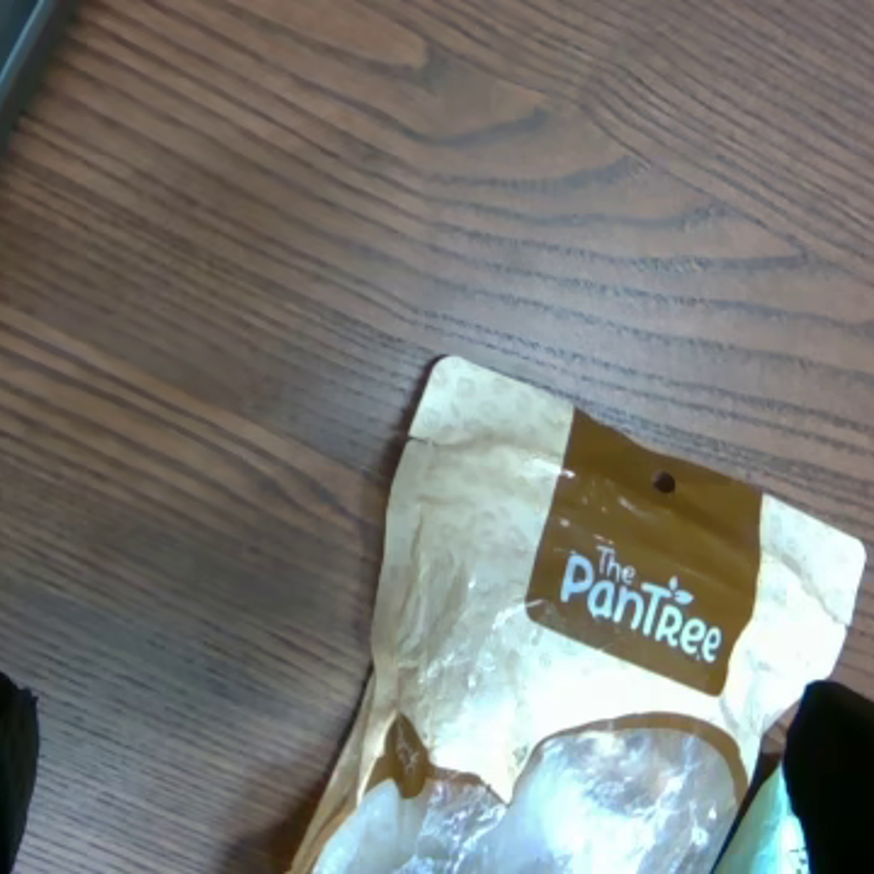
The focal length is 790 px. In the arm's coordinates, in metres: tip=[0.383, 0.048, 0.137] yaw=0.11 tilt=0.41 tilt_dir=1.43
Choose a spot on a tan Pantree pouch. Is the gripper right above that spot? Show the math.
Tan Pantree pouch: pixel (617, 598)
Going straight down, the gripper lands at: (345, 523)
Offset right in the image ≈ 0.073 m
Offset up in the image ≈ -0.016 m
Image right, in the arm's axes = (cos(yaw), sin(yaw)) = (cos(0.11), sin(0.11)) = (0.994, 0.110)
Image up, in the arm's axes = (-sin(yaw), cos(yaw)) = (-0.110, 0.994)
Move = offset right × image right + offset up × image up = 0.073 × (0.994, 0.110) + (-0.016) × (-0.110, 0.994) = (0.074, -0.008) m
Goal = tip + move = (0.383, 0.048) + (0.074, -0.008) = (0.457, 0.040) m
Length of the move = √(0.074² + (-0.008)²) = 0.074 m
Lined up (within 0.02 m)? 0.074 ≥ 0.02, so no
